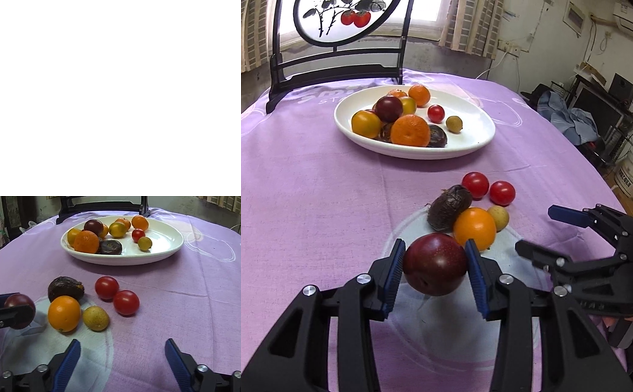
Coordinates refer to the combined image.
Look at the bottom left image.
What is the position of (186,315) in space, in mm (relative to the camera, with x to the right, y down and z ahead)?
(81, 25, 153)

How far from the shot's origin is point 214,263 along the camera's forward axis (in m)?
0.226

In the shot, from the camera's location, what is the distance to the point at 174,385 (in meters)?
0.098

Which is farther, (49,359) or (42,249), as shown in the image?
(42,249)

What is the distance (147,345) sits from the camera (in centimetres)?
13.0

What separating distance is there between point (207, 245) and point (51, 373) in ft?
1.240

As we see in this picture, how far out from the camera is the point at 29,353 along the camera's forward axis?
0.122m

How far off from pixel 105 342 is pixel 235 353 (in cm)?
15.3

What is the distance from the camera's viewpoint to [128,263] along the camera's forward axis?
0.194m

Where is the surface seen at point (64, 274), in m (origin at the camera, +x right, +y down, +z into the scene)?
(-0.094, -0.033, 0.216)

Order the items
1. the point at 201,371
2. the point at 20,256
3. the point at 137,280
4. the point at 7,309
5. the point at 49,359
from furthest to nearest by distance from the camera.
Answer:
the point at 20,256 → the point at 137,280 → the point at 49,359 → the point at 7,309 → the point at 201,371

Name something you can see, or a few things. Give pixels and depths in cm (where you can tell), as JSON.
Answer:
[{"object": "small yellow-green fruit", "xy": [95, 318], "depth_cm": 13.4}, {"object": "white plate", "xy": [164, 251]}, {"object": "wrinkled dark passion fruit", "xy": [66, 288], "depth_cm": 14.7}]

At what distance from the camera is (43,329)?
0.478ft

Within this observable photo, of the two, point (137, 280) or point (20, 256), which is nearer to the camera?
point (137, 280)

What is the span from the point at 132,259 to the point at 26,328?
170 millimetres

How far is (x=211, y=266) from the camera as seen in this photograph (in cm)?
22.1

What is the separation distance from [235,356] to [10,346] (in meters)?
0.278

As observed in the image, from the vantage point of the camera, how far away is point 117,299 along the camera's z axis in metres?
0.150
